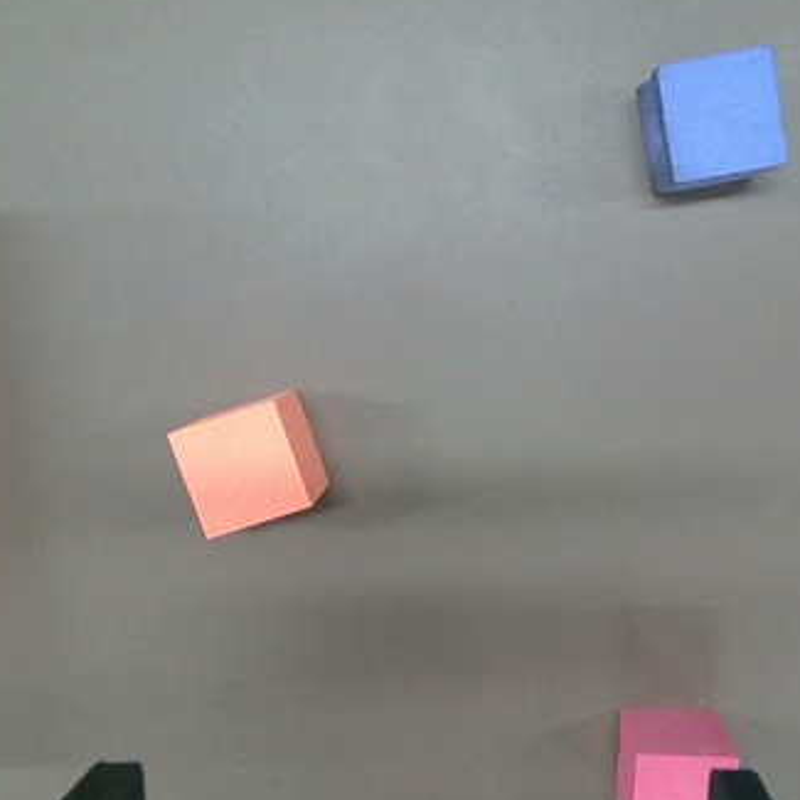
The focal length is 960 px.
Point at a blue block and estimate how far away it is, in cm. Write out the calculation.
Position in the image: (710, 109)
Edges: (701, 56), (723, 183)
Size in pixels = sqrt((723 - 701)^2 + (183 - 56)^2) = 129 px
Actual size ≈ 6.3 cm
Distance = focal length * actual size / size in pixels = 960 * 6.3 / 129 = 46.9 cm
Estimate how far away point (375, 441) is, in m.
0.559
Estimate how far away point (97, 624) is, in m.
0.575
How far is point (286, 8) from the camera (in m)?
0.520
